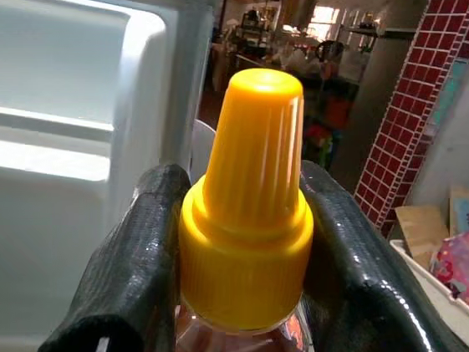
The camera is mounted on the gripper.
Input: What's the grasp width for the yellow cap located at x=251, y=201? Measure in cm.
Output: Approx. 2.6 cm
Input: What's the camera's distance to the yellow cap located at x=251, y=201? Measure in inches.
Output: Approx. 2.5 in
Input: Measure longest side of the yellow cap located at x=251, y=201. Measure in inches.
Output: Approx. 2.1 in
